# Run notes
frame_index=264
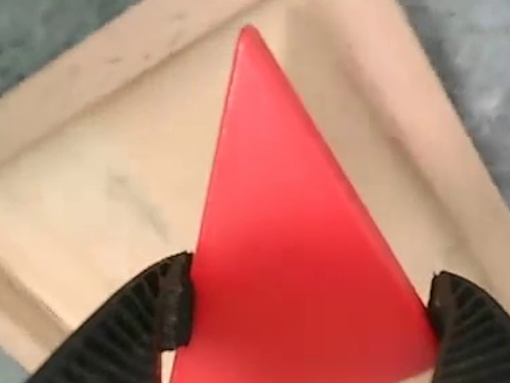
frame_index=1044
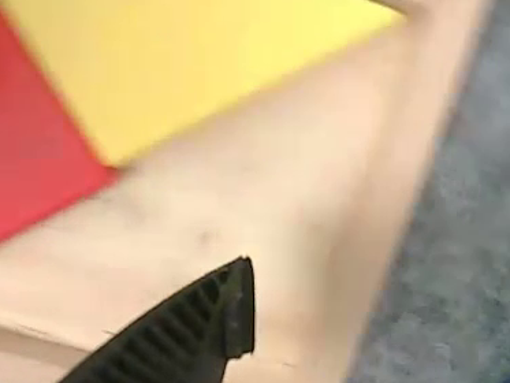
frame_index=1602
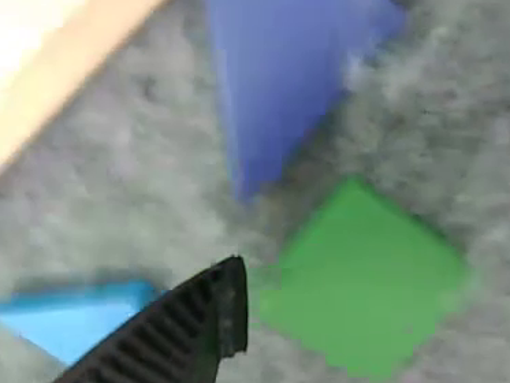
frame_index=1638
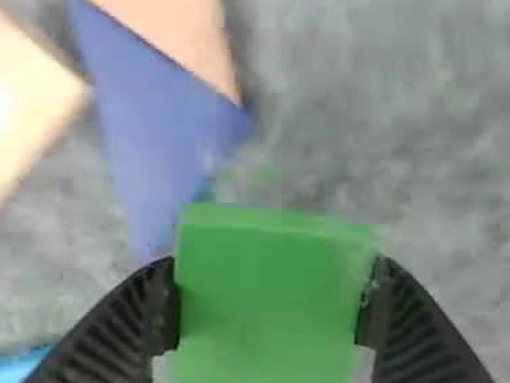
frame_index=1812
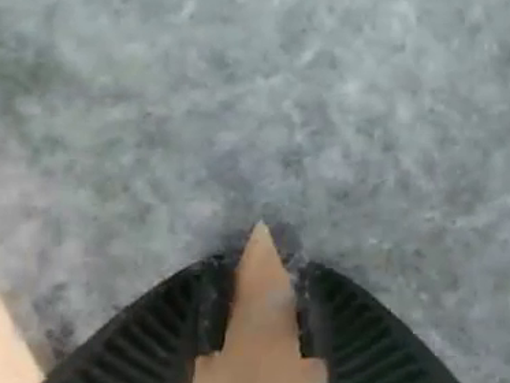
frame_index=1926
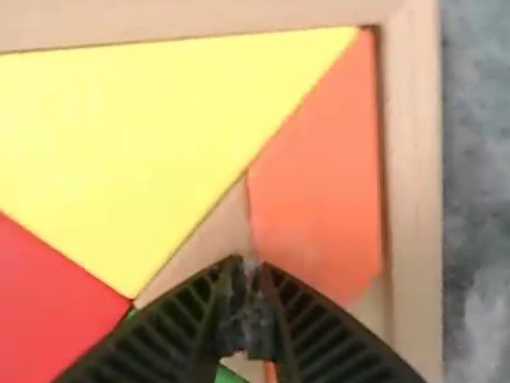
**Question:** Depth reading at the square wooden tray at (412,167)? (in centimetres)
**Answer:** 12.5

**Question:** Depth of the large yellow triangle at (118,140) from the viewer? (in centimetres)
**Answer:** 12.1

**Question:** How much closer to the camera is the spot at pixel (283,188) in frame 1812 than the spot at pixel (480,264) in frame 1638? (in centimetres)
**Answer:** 4.6

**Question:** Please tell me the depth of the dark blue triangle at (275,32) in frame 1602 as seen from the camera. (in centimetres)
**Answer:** 11.7

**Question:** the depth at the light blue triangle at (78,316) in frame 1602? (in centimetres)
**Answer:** 14.5

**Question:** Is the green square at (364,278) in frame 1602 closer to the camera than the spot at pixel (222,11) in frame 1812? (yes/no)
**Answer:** no

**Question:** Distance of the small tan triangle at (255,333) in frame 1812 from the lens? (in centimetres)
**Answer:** 12.9

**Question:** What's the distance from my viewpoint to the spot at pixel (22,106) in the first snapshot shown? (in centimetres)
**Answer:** 13.5

